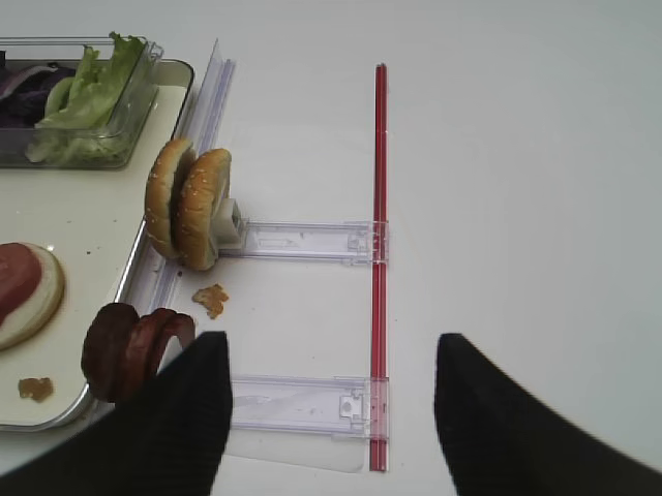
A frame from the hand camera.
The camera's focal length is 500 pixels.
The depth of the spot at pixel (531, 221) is 41 centimeters.
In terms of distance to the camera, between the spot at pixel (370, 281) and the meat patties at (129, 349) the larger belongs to the spot at pixel (370, 281).
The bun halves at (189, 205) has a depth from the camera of 34 centimeters.
